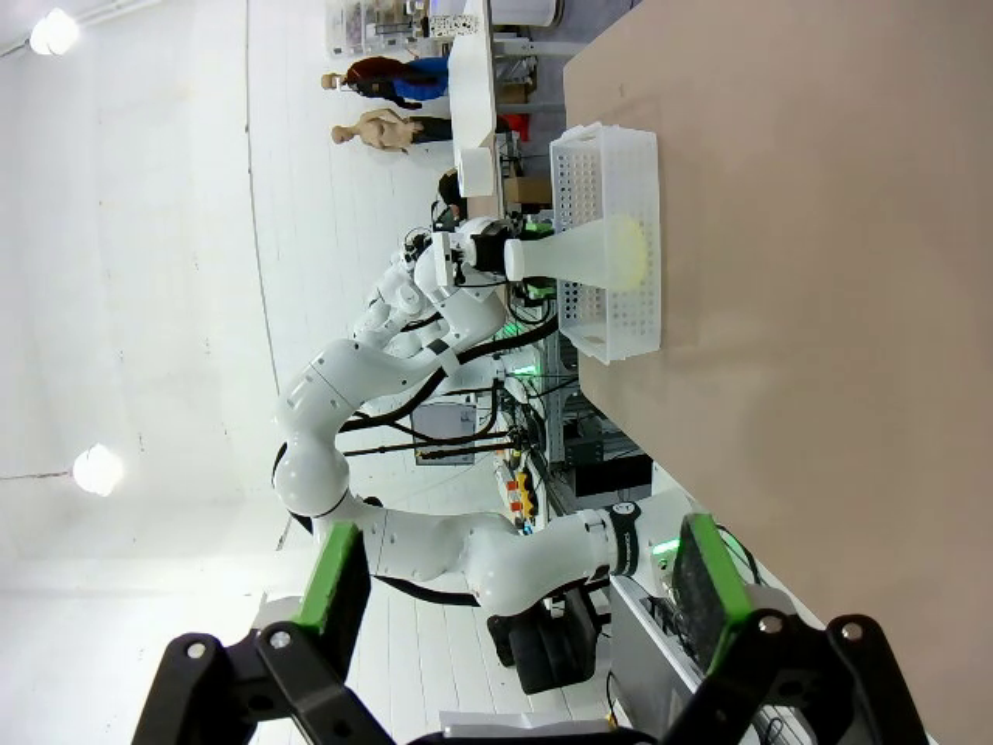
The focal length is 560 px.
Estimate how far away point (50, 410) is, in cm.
376.0
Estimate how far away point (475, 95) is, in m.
1.728
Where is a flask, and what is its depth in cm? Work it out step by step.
Position in the image: (601, 250)
Edge pixels: (505, 253), (649, 253)
Span in the image = 649 - 505 = 144 px
True span ~ 18.3 cm
Depth = focal length * true span / span in the image = 560 * 18.3 / 144 = 71.2 cm
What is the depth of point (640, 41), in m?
0.592
